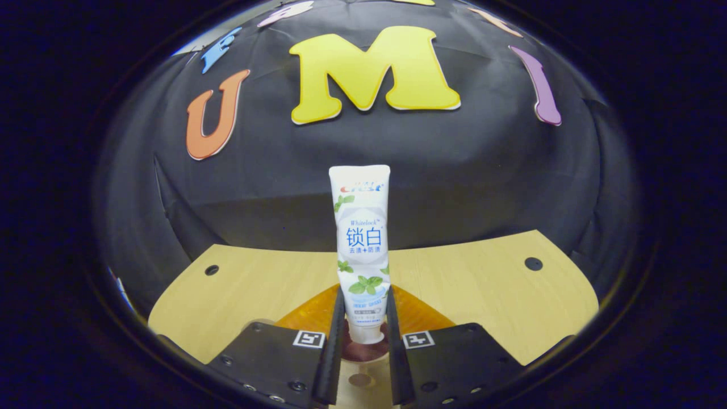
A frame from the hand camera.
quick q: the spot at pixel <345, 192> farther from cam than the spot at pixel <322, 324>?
yes

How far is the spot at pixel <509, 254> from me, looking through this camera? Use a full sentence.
In this image, the depth of the spot at pixel <509, 254> is roughly 33.1 cm.

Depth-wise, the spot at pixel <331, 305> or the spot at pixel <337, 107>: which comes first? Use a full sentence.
Comparing how far the spot at pixel <331, 305> and the spot at pixel <337, 107> are from the camera, the nearer is the spot at pixel <331, 305>.

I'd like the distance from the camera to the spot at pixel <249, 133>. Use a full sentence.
In this image, the depth of the spot at pixel <249, 133> is roughly 35.6 cm.

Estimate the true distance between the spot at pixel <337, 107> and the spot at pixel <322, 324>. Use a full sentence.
The Euclidean distance from the spot at pixel <337, 107> to the spot at pixel <322, 324> measures 39.0 cm.

